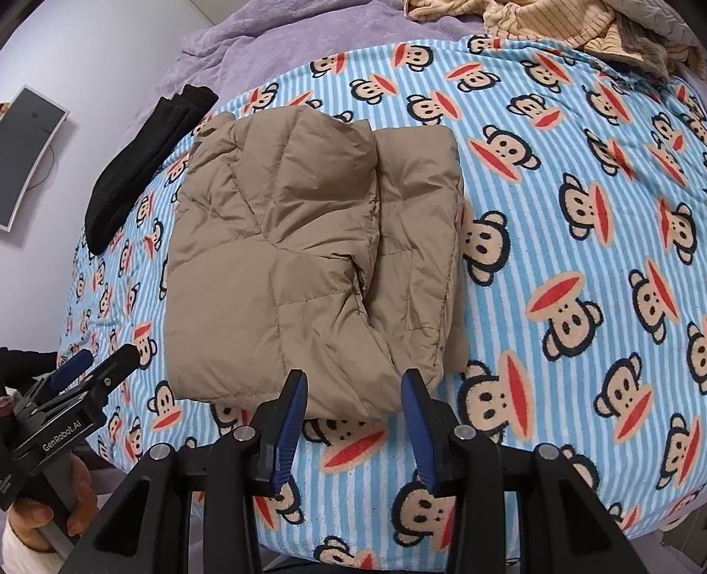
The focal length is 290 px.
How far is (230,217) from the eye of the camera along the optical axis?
9.39 inches

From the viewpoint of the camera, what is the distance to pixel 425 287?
177 mm

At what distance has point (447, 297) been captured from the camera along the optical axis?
17.4 centimetres

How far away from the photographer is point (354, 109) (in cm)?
37.0

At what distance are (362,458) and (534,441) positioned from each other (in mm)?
155

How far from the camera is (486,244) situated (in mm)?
259

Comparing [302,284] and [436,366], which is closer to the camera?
[436,366]

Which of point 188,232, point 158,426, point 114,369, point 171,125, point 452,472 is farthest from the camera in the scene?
point 171,125

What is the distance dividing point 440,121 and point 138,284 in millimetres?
553

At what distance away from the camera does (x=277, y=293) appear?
0.186 m

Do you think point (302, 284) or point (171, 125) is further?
point (171, 125)

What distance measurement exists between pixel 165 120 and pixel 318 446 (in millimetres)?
776

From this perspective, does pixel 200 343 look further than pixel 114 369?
Yes

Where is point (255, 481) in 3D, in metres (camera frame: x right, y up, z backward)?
(-0.025, -0.049, -0.059)

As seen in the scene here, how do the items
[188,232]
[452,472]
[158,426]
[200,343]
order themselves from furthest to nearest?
1. [158,426]
2. [188,232]
3. [200,343]
4. [452,472]

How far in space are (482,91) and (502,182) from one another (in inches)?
6.86

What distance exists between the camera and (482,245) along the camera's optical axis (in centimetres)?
26.0

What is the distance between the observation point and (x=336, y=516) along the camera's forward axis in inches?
8.08

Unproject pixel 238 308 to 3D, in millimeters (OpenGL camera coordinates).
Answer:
(-79, -14, -189)

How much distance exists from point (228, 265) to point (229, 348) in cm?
6.7

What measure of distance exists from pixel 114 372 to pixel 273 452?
0.487 ft

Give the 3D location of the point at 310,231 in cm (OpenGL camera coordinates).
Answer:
(-3.0, 4.0, -20.4)

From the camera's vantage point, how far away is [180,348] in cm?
20.1
